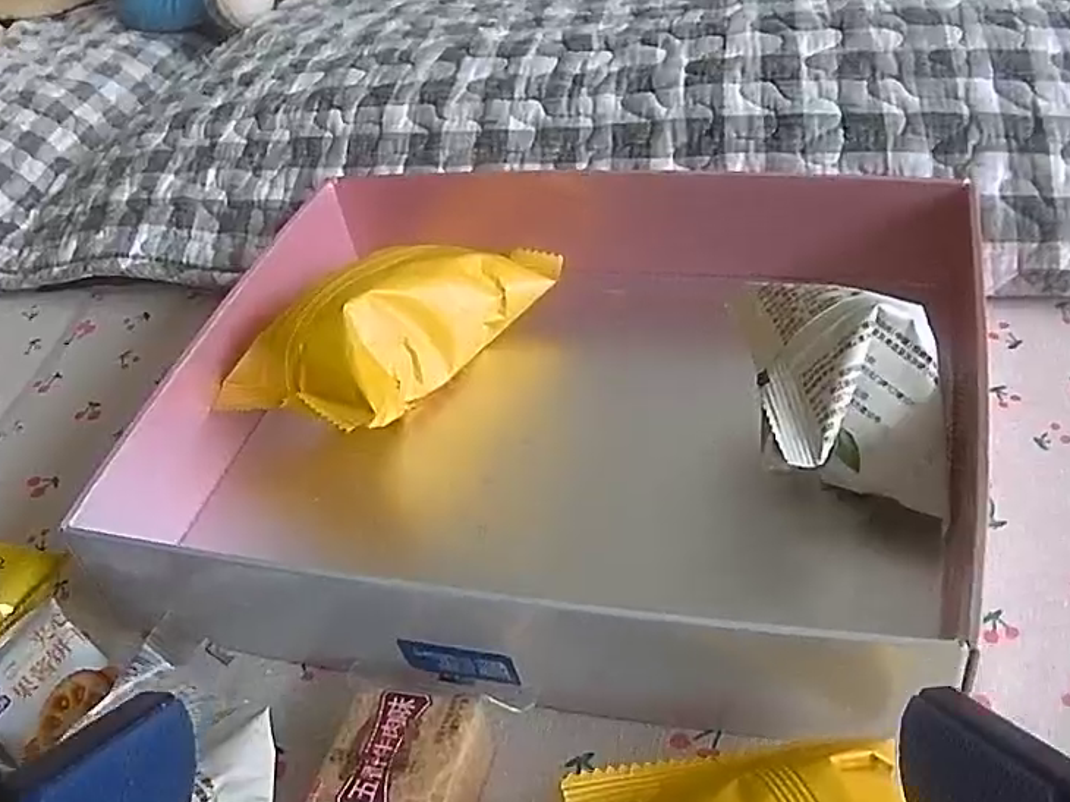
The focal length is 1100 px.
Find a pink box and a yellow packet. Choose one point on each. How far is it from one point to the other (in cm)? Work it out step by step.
Pink box: pixel (575, 524), depth ≈ 32.8 cm
Yellow packet: pixel (373, 339), depth ≈ 34.3 cm
Difference in the image plane ≈ 8.6 cm
Depth difference = 34.3 − 32.8 = 1.5 cm
Straight-line distance = √(difference in the image plane² + depth difference²) = √(8.6² + 1.5²) = 8.7 cm
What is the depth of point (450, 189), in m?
0.414
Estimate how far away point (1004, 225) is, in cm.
36.9
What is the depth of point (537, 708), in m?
0.281
